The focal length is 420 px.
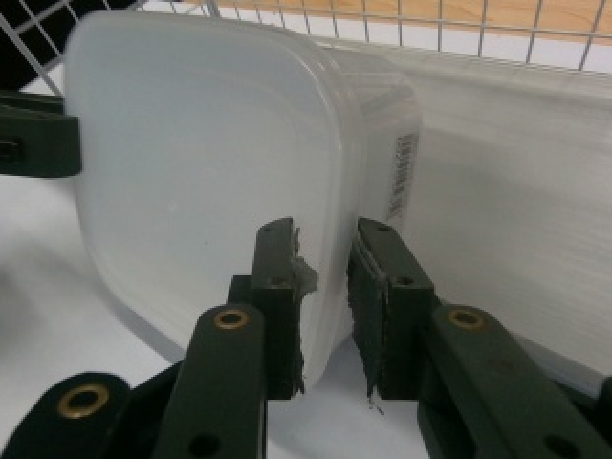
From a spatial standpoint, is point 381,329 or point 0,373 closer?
point 381,329

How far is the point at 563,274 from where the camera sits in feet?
0.51

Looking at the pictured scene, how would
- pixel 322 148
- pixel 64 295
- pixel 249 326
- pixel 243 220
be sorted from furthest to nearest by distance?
1. pixel 64 295
2. pixel 243 220
3. pixel 322 148
4. pixel 249 326

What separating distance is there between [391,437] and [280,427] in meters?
0.04

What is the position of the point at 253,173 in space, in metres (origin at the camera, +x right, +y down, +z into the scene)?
(-0.014, -0.015, 0.110)

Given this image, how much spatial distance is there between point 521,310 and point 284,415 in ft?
0.31

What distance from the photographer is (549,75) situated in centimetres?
22.1

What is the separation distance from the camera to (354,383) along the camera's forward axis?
162mm

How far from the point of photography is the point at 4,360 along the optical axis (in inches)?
8.09

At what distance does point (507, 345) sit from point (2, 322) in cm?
25.6

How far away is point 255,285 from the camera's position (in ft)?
0.24

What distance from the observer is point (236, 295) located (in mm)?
81

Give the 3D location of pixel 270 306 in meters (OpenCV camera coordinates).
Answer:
(-0.006, 0.014, 0.073)

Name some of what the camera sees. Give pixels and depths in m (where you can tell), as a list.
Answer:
- small printed label (404, 176)
- container (209, 180): 0.128 m

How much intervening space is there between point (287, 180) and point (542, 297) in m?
0.11

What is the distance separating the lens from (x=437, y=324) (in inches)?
2.73

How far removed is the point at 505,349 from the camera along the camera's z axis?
2.49 inches

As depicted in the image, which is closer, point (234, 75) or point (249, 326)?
point (249, 326)
